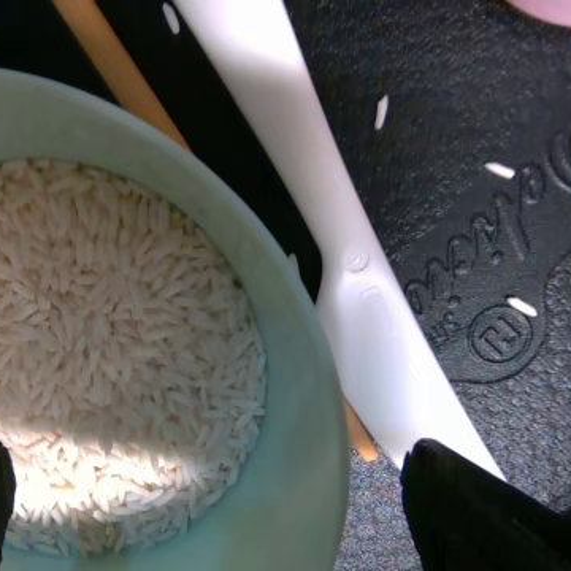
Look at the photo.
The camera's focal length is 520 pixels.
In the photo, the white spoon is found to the right of the gripper.
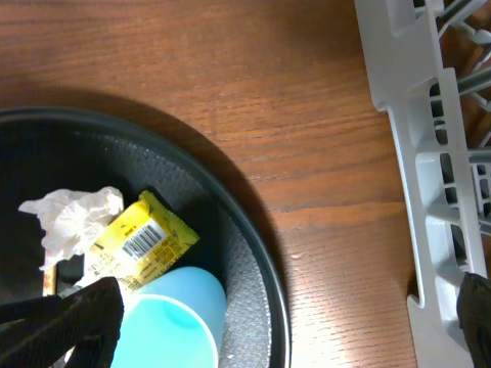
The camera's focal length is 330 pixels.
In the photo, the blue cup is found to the left of the gripper.
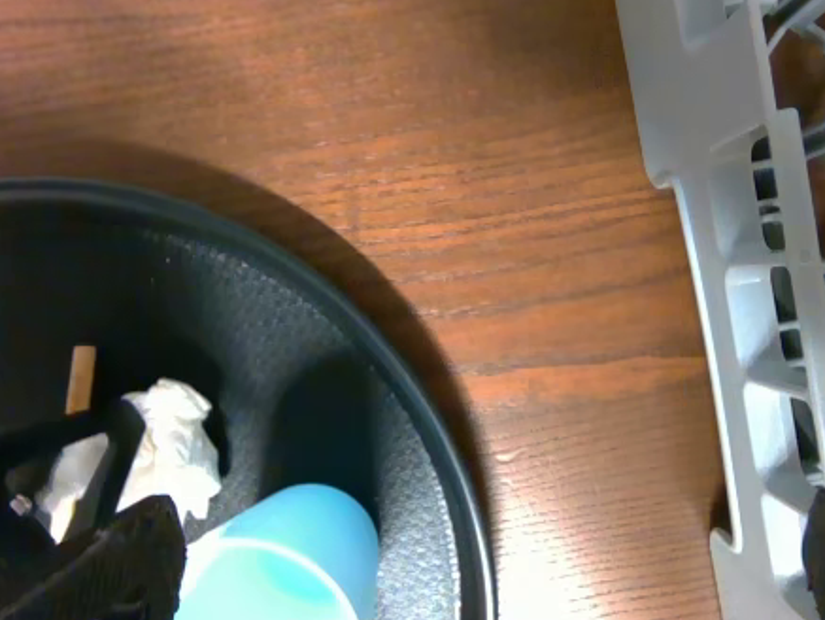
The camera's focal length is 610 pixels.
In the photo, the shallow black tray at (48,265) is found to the left of the gripper.
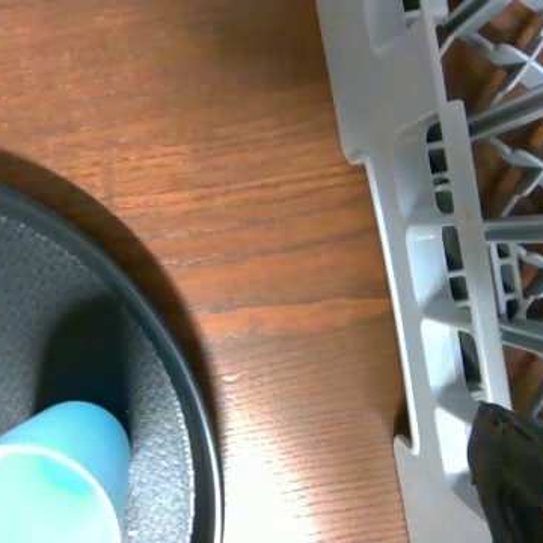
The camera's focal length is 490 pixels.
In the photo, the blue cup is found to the left of the gripper.
